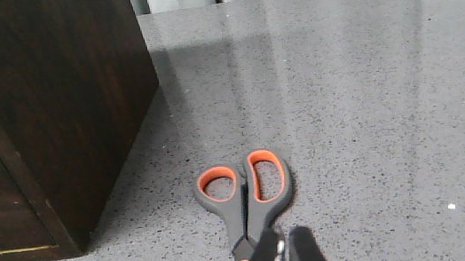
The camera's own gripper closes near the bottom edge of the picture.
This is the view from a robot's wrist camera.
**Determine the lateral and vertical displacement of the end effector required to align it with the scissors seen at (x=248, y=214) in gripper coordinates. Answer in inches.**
Left 1.0 inches, down 3.6 inches

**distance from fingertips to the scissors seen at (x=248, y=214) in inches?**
Roughly 8.1 inches

